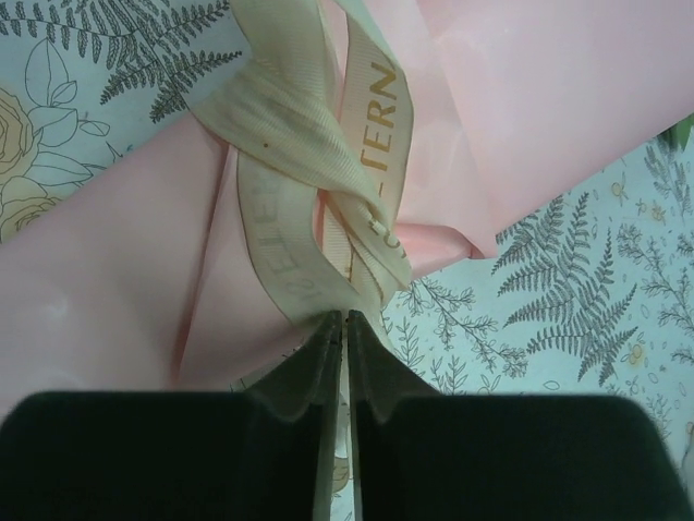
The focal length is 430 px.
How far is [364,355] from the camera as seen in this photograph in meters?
0.100

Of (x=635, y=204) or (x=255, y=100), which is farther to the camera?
(x=635, y=204)

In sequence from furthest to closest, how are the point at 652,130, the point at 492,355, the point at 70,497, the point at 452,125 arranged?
the point at 492,355 → the point at 652,130 → the point at 452,125 → the point at 70,497

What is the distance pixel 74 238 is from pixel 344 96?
0.092 metres

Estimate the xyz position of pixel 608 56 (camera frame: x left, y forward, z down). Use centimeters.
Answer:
(-10.5, 17.0, -8.2)

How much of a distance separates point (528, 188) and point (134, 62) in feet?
0.550

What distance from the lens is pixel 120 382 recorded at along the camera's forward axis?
0.437 ft

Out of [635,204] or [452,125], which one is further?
[635,204]

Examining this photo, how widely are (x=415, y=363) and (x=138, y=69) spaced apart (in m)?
0.180

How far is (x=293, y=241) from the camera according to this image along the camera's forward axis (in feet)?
0.416

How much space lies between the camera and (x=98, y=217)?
13.0 cm

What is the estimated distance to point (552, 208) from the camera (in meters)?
0.252

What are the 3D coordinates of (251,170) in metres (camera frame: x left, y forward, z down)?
(0.028, 0.127, -0.027)

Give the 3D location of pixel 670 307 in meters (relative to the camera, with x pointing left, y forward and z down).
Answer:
(-0.222, 0.289, 0.032)

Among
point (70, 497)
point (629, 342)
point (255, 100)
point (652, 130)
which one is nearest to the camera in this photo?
point (70, 497)

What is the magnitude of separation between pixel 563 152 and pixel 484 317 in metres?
0.095

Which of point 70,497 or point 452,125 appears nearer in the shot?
point 70,497

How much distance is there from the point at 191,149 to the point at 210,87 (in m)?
0.063

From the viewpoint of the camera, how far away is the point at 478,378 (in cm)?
22.9

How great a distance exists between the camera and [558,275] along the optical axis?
252 millimetres

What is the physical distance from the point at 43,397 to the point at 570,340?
274mm

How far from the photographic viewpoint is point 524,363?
0.791 ft

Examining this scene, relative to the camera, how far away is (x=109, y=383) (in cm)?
13.2
